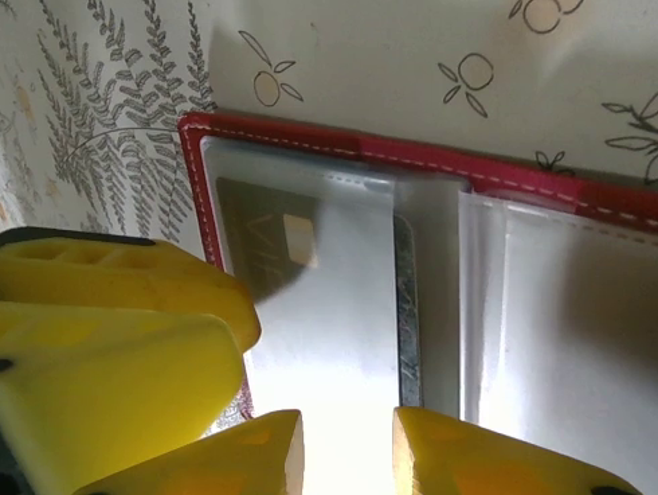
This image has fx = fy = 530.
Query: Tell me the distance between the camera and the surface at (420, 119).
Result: 9 cm
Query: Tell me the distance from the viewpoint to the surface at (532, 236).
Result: 8 cm
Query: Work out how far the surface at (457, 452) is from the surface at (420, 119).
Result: 5 cm
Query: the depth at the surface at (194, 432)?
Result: 9 cm
